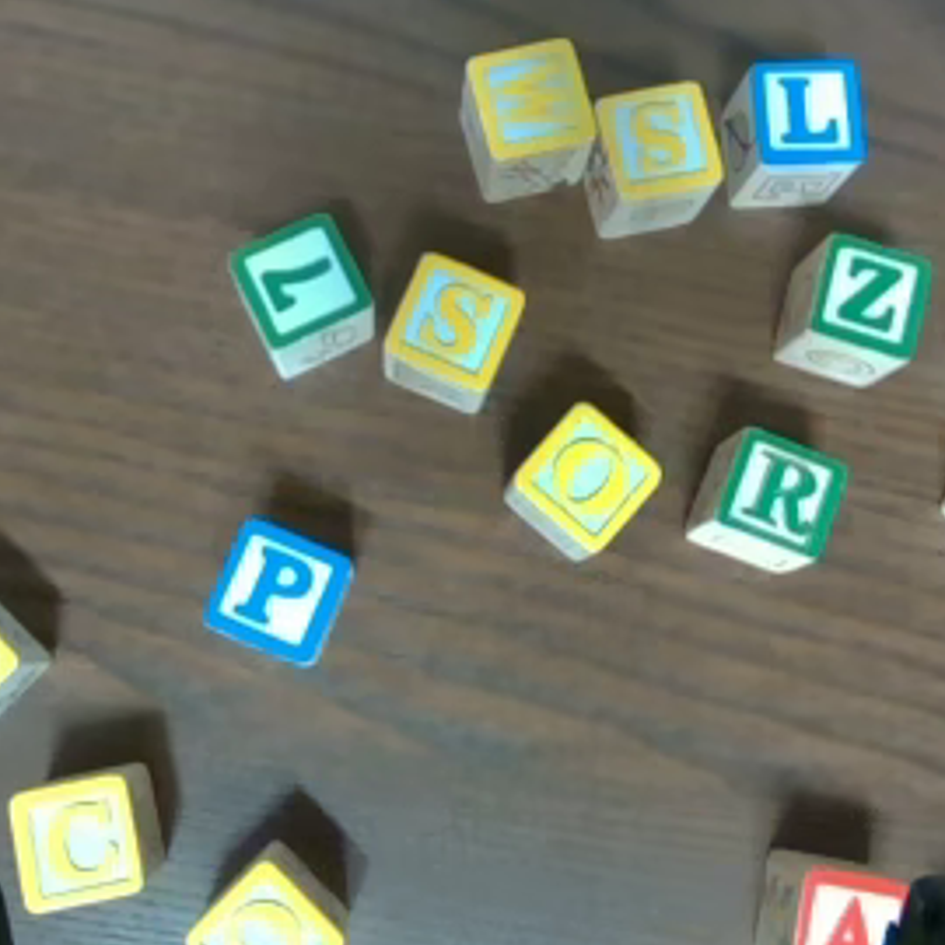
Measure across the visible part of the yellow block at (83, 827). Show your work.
Real size ≈ 3.1 cm
Edges: (73, 778), (100, 901)
Size in pixels = sqrt((100 - 73)^2 + (901 - 778)^2) = 126 px
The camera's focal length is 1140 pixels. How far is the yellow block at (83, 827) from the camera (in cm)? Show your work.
Depth = focal length * real size / size in pixels = 1140 * 3.1 / 126 = 28.0 cm
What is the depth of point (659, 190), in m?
0.31
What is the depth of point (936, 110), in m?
0.35
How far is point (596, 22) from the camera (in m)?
0.34
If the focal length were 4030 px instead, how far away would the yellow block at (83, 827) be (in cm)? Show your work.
Depth = focal length * real size / size in pixels = 4030 * 3.1 / 126 = 99.2 cm
